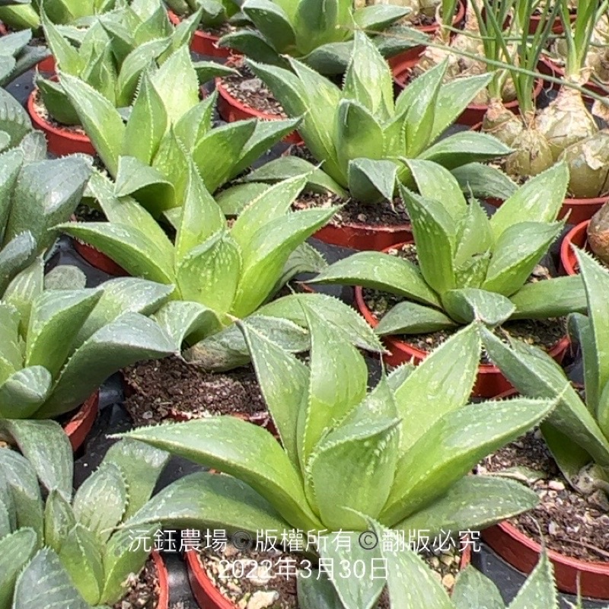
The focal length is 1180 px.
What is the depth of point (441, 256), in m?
0.490
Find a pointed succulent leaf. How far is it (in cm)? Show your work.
Pixel: (238, 459)
Opposite edges: (141, 428), (319, 523)
Size in pixels = sqrt((319 - 141)^2 + (523 - 428)^2) = 202 px
Physical size: about 6.5 cm
Depth = focal length * physical size / size in pixels = 1180 * 6.5 / 202 = 38.0 cm
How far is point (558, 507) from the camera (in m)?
0.437
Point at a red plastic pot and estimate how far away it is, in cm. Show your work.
Pixel: (416, 355)
Opposite edges: (358, 309), (559, 362)
Size in pixels = sqrt((559 - 358)^2 + (362 - 309)^2) = 208 px
Physical size: about 8.8 cm
Depth = focal length * physical size / size in pixels = 1180 * 8.8 / 208 = 49.9 cm
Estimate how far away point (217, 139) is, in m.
0.522
